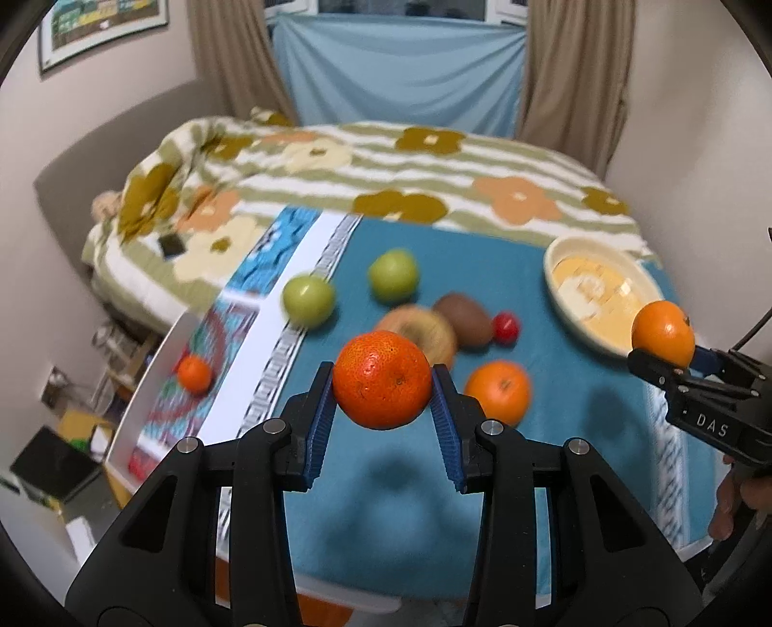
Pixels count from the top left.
Tell me how wide the tangerine at (381, 375) is.
=> 3.5 cm
Who's farther from the camera here, the tangerine at (381, 375) or the blue cloth at (347, 68)?
=> the blue cloth
How far is the small red fruit at (505, 323) from me, looking through this camera?
=> 26.7 cm
Along the viewing direction, how far away is the kiwi at (467, 316)?
=> 26.3 cm
